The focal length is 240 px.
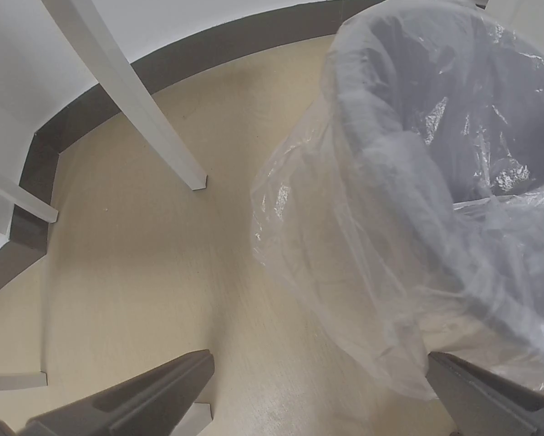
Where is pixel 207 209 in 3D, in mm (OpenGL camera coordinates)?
(-100, 14, -366)

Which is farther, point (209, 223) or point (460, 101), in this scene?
point (209, 223)

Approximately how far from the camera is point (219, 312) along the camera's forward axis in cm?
30.0

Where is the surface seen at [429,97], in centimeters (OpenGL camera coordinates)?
(12.2, 10.2, -15.2)

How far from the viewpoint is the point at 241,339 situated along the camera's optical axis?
281mm

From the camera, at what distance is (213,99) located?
1.548 feet

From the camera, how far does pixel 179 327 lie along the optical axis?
302mm

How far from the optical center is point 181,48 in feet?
1.501

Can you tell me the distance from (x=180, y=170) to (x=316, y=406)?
1.191 ft

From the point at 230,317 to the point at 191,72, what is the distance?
0.543 meters

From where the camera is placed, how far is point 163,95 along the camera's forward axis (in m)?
0.517

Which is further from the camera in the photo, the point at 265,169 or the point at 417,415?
the point at 265,169

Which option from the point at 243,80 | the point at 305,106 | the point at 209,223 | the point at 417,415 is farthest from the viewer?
the point at 243,80

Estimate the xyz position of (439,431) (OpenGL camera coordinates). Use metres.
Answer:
(0.204, -0.277, -0.178)

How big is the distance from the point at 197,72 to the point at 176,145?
341 mm

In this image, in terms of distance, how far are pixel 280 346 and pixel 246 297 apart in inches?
3.04

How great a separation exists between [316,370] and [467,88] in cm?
33.8

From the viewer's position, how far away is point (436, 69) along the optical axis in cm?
13.8

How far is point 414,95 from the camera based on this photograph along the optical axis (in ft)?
0.490

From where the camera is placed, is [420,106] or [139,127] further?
[139,127]

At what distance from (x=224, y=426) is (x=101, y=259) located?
1.084ft

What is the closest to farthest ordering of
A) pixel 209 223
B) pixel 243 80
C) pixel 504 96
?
pixel 504 96 < pixel 209 223 < pixel 243 80

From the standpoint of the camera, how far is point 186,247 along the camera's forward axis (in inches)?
13.68
